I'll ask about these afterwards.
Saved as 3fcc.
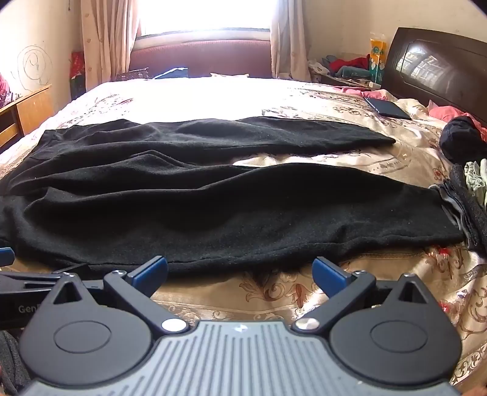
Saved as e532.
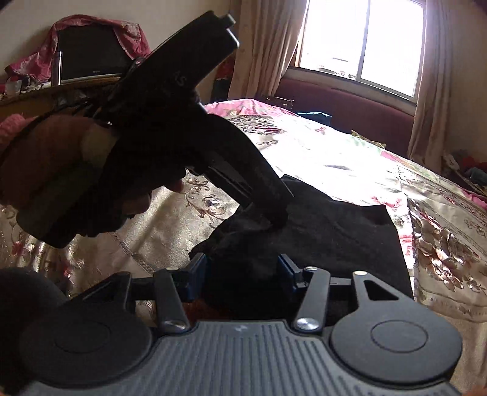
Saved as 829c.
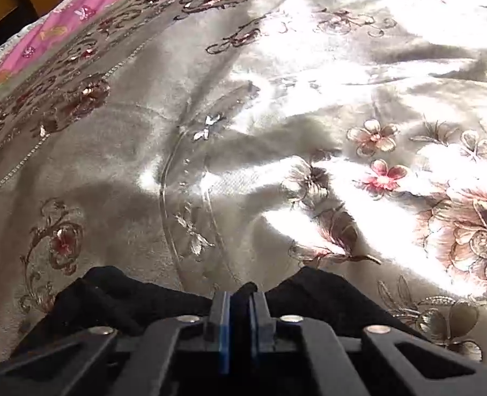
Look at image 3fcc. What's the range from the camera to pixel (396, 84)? The depth is 1029 mm.
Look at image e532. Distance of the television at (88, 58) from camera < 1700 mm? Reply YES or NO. YES
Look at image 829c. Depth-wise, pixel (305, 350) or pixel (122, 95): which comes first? I'd say pixel (305, 350).
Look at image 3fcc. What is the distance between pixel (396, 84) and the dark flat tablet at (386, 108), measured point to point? Roughly 588 mm.
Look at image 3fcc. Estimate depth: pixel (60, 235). 200 mm, roughly.
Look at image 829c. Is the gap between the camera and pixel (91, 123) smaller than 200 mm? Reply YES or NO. NO
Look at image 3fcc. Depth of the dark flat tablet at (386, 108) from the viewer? Estimated at 745 mm.
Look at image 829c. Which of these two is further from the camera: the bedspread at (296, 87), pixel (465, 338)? My answer is the bedspread at (296, 87).
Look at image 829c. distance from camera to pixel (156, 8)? Its depth is about 523 mm.
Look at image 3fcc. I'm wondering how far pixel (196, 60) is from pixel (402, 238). My estimate is 2165 mm.
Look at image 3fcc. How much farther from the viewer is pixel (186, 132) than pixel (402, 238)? Close to 239 mm.
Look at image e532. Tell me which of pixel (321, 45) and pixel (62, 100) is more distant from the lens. Pixel (321, 45) is the more distant one.
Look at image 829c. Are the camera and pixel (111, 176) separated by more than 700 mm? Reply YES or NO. NO
